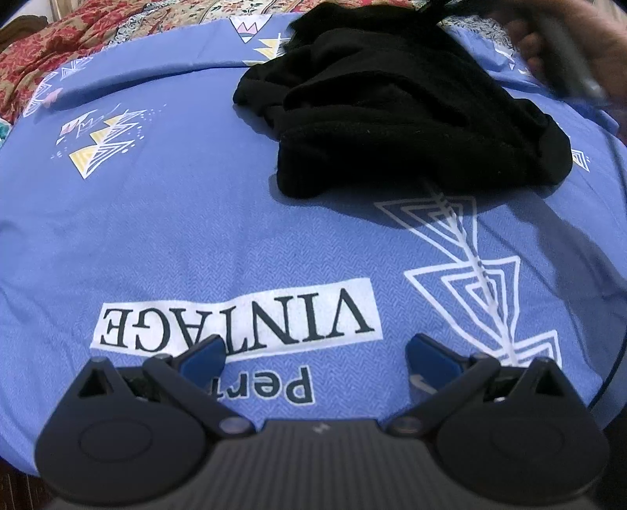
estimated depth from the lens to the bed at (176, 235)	17cm
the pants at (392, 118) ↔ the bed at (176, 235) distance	16cm
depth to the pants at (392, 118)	16cm
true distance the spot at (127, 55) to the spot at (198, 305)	56cm
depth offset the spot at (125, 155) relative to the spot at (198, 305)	7cm
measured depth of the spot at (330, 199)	19cm
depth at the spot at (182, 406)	7cm
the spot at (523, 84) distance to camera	40cm
